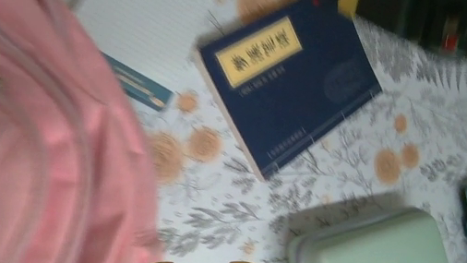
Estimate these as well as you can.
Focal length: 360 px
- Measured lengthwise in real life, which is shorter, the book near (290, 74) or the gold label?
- the gold label
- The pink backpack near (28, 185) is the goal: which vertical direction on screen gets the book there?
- down
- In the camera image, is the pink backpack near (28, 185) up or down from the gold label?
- down
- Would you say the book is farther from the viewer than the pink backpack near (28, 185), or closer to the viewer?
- farther
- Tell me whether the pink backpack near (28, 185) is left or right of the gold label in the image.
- left
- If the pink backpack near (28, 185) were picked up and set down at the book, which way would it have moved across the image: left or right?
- right
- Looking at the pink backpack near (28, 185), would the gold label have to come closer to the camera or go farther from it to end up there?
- closer
